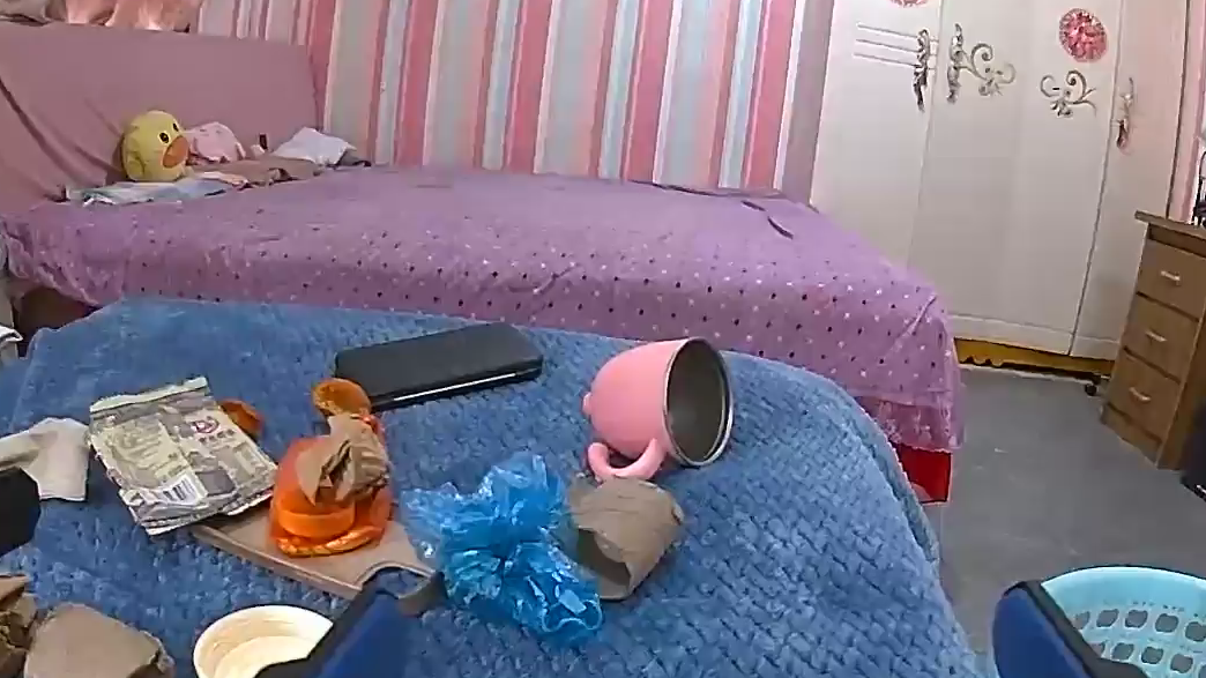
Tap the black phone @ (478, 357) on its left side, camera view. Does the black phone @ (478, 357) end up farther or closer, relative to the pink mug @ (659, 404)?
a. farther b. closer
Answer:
b.
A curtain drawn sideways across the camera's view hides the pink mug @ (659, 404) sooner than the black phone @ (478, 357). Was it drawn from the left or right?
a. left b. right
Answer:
b.
